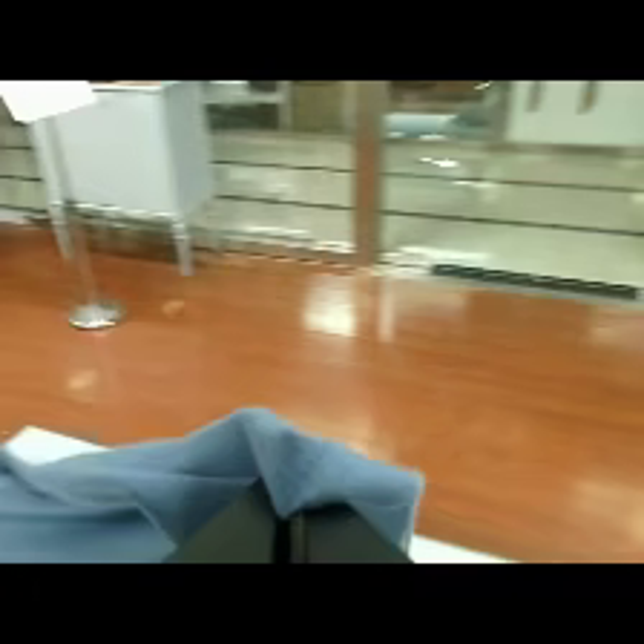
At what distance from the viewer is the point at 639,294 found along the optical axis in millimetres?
1387

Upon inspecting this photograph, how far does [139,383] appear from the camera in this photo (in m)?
1.269

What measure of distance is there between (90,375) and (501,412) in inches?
30.61

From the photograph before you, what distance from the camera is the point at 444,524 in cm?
92.6

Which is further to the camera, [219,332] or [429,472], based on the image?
[219,332]

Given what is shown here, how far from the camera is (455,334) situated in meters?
1.332

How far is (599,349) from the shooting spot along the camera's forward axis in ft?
4.120

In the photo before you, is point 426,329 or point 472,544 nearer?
point 472,544

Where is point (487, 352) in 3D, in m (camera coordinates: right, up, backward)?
(0.402, 0.011, -1.276)

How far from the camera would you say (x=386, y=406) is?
115.6cm

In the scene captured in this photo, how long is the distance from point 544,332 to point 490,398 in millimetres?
258

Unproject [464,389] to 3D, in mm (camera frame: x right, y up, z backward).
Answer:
(332, -57, -1183)

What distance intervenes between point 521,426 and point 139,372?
2.345 ft

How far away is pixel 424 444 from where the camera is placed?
1.068 meters

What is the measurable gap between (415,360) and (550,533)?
447 millimetres

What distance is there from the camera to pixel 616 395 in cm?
113.8

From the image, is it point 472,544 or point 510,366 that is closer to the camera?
point 472,544

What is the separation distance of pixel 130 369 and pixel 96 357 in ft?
0.314

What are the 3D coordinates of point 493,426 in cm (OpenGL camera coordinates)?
(35.4, -11.5, -109.3)

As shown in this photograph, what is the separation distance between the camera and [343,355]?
130.4cm

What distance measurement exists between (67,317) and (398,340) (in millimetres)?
749
